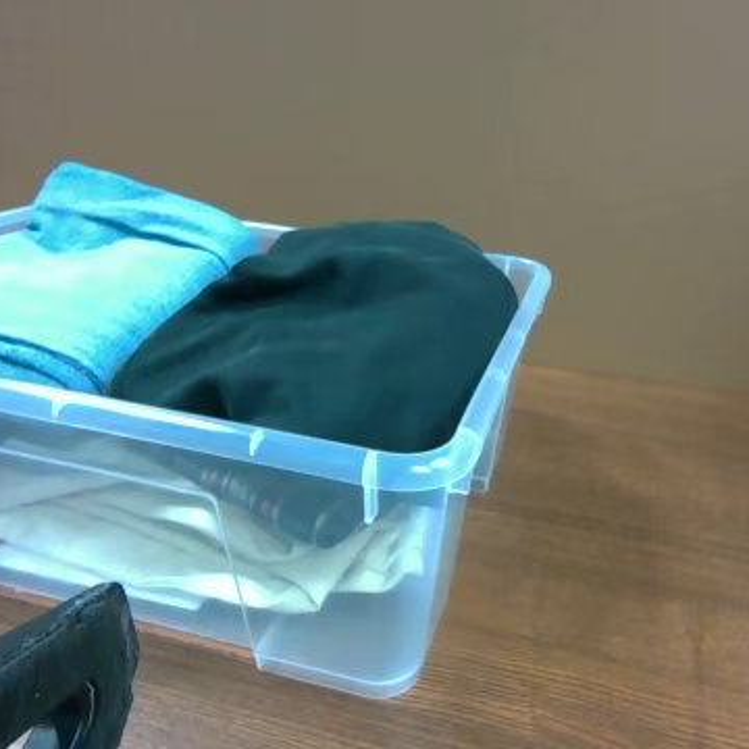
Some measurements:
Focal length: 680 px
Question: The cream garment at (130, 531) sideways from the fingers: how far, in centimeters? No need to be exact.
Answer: 15 centimeters left

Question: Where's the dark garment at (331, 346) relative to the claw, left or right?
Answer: left

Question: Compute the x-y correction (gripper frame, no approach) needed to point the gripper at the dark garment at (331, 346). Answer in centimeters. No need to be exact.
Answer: 6 centimeters left; 4 centimeters down

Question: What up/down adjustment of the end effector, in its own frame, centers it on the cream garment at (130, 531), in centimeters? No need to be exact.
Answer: 11 centimeters down

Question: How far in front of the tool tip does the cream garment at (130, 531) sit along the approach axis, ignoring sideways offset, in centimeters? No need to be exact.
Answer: 16 centimeters

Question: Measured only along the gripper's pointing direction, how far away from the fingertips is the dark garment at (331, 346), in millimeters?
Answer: 196 millimeters

